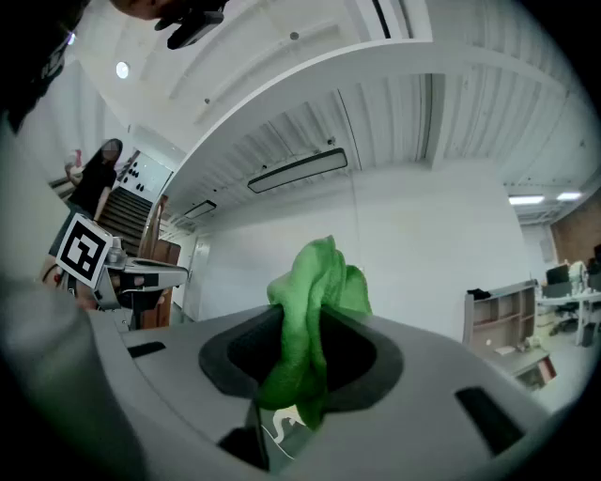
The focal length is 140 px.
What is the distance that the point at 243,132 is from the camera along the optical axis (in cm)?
99.3

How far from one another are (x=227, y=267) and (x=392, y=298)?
234.7 centimetres

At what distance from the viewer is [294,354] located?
0.284ft

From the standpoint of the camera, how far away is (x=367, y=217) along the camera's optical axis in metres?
1.377

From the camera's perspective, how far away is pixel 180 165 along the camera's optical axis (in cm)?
131.8

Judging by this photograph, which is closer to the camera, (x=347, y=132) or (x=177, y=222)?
(x=347, y=132)

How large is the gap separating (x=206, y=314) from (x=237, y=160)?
268.5 centimetres

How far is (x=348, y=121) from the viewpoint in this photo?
1.052m

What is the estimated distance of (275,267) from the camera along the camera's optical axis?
174.0cm

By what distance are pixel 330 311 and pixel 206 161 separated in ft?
5.975

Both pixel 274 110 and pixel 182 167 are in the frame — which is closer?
pixel 274 110

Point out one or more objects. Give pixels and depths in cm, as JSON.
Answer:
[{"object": "cloth", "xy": [315, 291], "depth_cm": 10.3}]

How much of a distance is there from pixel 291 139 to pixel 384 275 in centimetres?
160.2

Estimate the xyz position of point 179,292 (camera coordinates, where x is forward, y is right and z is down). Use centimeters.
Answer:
(293.4, -325.2, 145.4)

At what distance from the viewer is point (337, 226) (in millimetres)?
1508

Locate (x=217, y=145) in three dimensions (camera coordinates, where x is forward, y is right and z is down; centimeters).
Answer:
(108.4, -80.4, -87.7)

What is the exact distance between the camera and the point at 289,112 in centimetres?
101.4
